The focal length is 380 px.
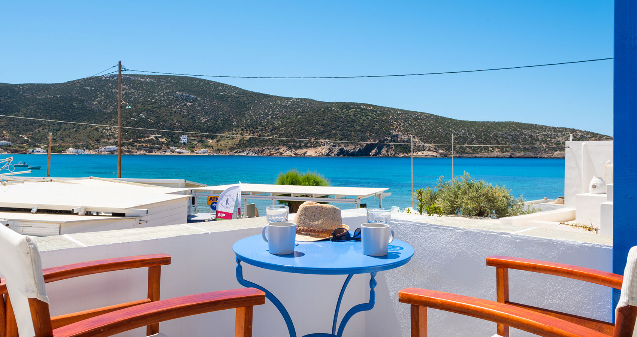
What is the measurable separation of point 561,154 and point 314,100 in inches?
1648

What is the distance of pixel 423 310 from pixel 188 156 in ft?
226

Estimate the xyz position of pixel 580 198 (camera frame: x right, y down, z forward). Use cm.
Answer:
(472, 54, 684)

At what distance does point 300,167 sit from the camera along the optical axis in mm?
57875

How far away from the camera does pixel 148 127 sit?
129ft

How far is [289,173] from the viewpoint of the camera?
16.7m

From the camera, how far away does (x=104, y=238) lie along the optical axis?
1.58 meters

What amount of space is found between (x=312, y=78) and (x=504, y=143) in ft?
113

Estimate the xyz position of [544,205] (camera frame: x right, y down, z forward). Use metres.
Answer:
(8.94, 1.47, 14.98)

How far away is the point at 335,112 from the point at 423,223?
151 ft

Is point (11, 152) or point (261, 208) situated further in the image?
point (11, 152)

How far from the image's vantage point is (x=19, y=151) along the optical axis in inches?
1465

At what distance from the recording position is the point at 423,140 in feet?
148

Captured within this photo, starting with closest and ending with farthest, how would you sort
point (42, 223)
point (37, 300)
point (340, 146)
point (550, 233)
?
point (37, 300)
point (550, 233)
point (42, 223)
point (340, 146)

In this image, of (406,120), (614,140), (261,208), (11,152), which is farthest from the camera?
(406,120)

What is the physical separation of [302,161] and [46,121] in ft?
133

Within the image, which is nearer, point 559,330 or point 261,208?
point 559,330

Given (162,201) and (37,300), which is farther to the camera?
(162,201)

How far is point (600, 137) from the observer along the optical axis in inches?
1558

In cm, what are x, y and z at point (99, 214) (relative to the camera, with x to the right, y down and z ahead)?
(-325, 68, 561)

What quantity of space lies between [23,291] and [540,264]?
1541 millimetres

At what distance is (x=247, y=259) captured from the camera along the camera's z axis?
1.25 meters

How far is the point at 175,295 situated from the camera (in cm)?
173
